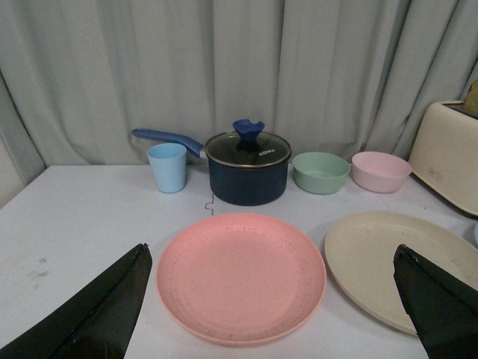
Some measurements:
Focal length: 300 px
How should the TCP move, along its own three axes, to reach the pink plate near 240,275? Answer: Left: 0.2 in, down: 10.0 in and forward: 8.8 in.
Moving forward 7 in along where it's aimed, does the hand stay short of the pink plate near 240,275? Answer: Yes.
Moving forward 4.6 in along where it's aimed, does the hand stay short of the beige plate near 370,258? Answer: Yes.
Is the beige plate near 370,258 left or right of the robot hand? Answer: right
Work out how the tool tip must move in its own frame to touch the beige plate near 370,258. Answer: Right: 7.4 in, down: 9.8 in and forward: 9.9 in.
